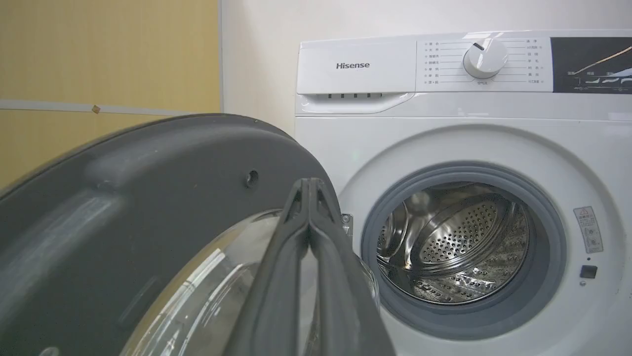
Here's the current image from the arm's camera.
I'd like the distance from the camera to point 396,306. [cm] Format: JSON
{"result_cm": 46.1}
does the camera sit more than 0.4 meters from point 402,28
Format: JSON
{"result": true}
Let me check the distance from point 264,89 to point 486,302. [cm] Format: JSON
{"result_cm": 98.6}
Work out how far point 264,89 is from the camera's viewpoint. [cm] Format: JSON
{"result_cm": 101.2}
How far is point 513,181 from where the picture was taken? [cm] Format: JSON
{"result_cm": 37.0}
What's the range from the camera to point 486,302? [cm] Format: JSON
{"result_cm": 45.3}
